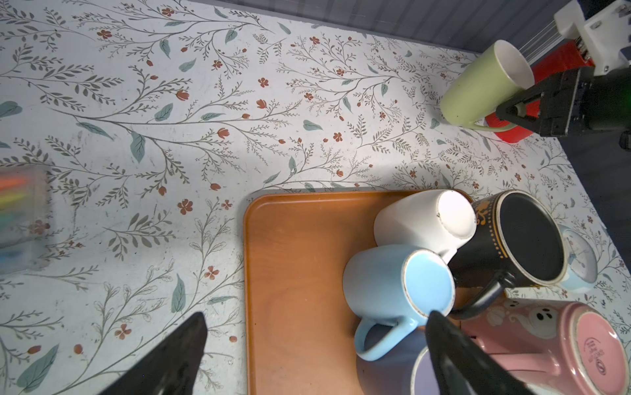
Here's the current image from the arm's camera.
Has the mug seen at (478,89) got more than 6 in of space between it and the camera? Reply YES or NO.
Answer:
YES
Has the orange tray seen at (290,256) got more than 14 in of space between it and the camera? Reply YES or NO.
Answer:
NO
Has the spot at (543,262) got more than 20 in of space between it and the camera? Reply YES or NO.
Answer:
NO
